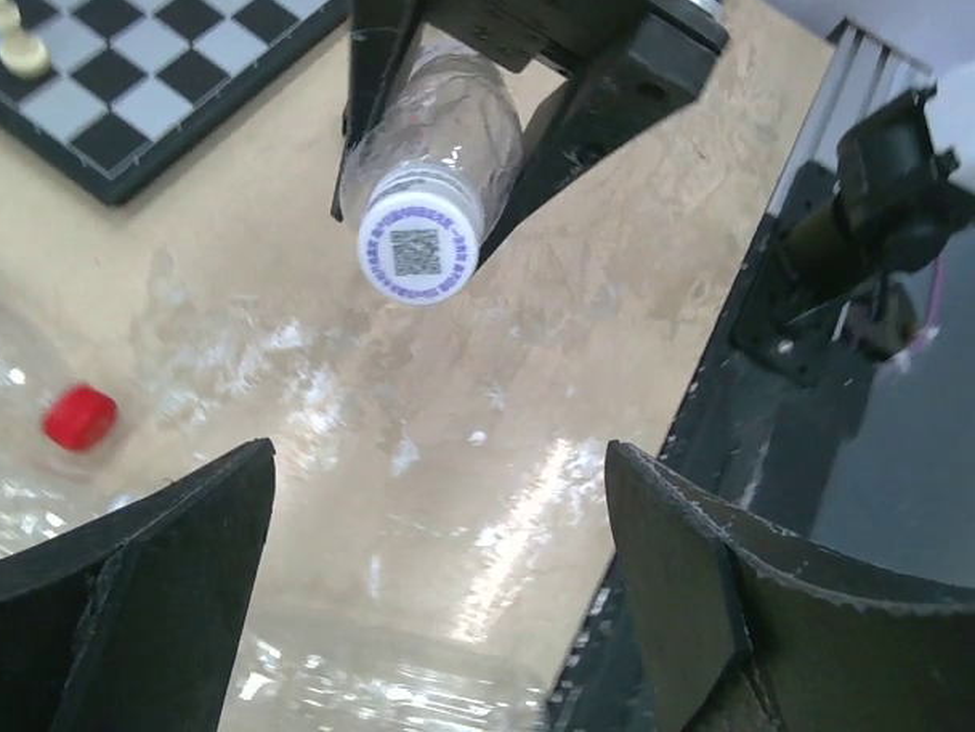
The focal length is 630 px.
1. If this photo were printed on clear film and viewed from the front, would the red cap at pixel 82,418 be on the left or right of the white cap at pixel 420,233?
left
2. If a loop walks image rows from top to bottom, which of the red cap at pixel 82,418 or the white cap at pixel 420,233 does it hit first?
the white cap
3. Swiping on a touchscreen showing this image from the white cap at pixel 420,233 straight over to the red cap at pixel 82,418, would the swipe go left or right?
left
